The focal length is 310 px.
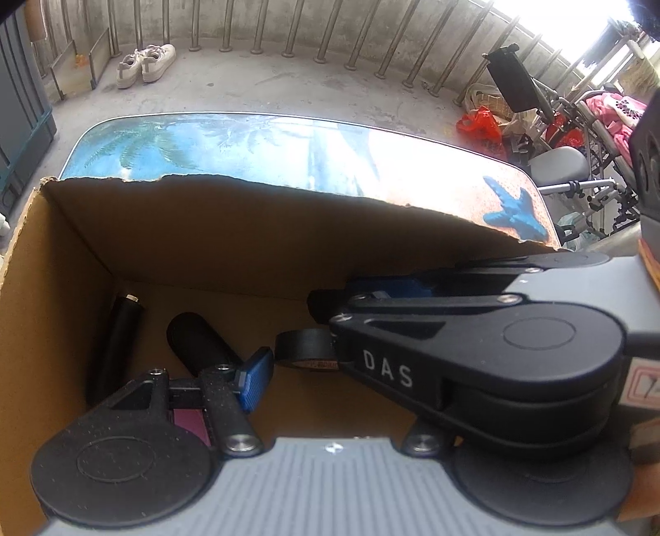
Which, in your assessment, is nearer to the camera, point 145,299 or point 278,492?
point 278,492

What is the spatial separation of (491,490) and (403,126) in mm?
1290

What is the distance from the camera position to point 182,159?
9.48 inches

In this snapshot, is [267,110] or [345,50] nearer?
[267,110]

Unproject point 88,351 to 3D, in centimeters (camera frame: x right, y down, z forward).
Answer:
(-14.8, 4.4, 14.0)

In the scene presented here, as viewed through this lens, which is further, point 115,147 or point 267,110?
point 267,110

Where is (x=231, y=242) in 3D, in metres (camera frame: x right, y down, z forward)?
(-0.049, -0.018, 0.143)

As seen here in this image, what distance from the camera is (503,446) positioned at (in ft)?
0.16

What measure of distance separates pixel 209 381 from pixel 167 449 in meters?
0.04

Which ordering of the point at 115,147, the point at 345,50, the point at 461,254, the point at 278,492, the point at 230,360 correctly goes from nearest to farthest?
the point at 278,492 → the point at 461,254 → the point at 230,360 → the point at 115,147 → the point at 345,50

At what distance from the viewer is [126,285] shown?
0.18 meters

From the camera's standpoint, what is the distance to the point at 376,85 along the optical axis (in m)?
1.19

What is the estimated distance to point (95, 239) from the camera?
131 millimetres

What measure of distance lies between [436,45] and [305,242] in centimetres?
147.5

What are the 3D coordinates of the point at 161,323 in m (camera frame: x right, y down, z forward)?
(-0.112, 0.029, 0.178)

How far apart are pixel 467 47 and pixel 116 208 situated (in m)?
1.55

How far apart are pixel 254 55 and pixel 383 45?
58.9 cm

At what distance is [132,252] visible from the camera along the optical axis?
0.483 feet

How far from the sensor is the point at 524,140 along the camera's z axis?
1017 mm

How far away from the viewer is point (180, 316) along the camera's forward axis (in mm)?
176

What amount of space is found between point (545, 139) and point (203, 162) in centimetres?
143.1

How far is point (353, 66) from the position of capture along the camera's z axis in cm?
118.7

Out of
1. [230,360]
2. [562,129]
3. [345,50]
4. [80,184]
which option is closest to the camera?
[80,184]
